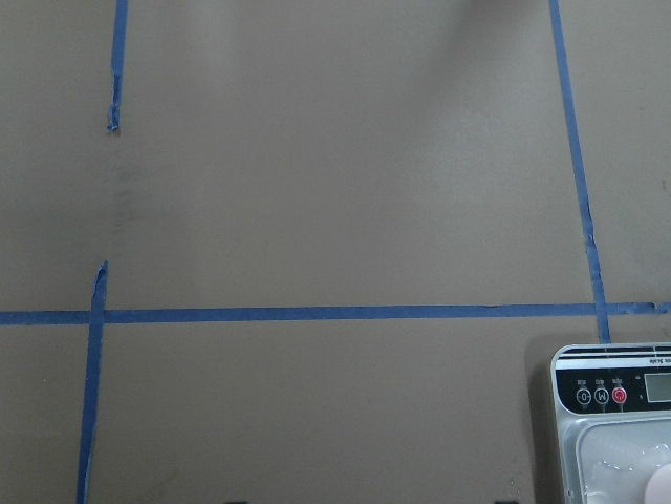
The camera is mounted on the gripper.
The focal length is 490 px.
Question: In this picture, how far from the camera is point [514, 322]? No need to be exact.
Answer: 39cm

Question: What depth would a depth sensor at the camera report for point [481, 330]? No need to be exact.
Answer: 39cm

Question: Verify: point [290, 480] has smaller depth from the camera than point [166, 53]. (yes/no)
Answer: Yes

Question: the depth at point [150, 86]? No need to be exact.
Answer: 40cm

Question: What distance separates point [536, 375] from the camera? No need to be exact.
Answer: 39cm

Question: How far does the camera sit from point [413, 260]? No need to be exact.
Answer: 40cm

